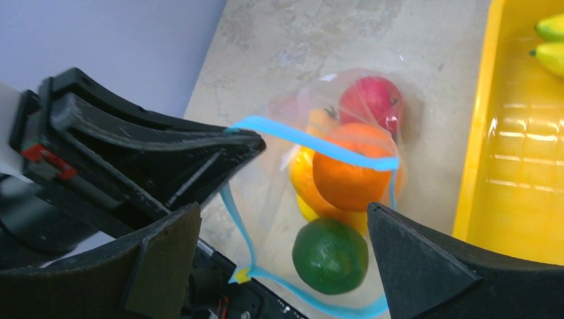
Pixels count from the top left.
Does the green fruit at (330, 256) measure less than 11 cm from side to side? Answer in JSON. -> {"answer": true}
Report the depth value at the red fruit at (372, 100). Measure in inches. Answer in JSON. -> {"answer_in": 12.6}
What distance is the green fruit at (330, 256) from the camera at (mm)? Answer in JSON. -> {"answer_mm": 226}
